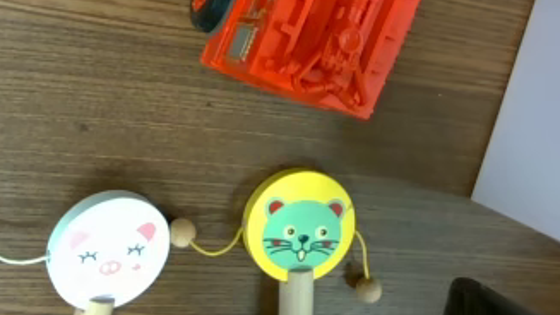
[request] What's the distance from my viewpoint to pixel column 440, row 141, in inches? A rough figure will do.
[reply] 11 inches
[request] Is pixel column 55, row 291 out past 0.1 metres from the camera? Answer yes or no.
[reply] Yes
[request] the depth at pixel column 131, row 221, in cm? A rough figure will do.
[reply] 21 centimetres
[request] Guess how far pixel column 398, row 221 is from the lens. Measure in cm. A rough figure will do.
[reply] 28 centimetres
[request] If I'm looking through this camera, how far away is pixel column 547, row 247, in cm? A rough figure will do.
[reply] 31 centimetres
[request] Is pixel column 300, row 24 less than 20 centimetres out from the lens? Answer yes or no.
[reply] Yes
